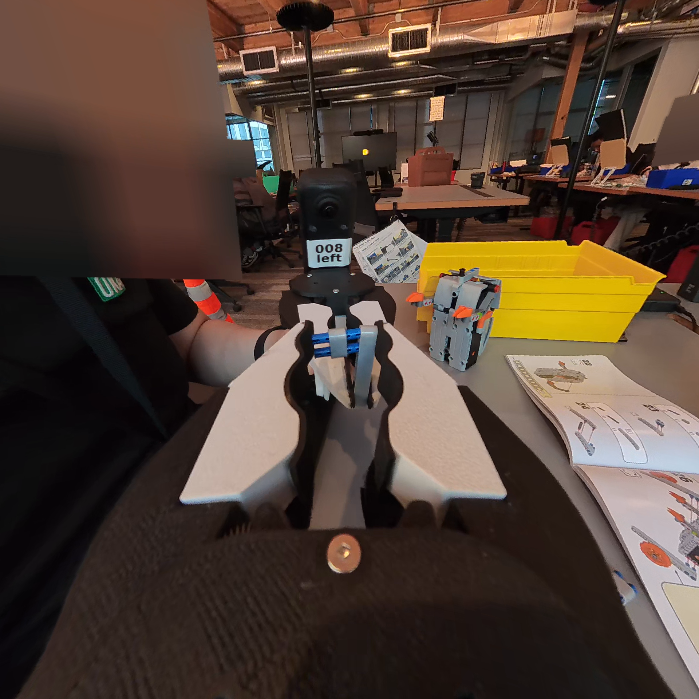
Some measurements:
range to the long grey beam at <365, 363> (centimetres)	14
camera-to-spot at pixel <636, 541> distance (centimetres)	20
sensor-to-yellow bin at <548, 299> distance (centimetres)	40
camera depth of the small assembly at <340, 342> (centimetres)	14
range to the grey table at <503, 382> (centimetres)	37
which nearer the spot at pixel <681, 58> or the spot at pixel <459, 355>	spot at pixel <459, 355>
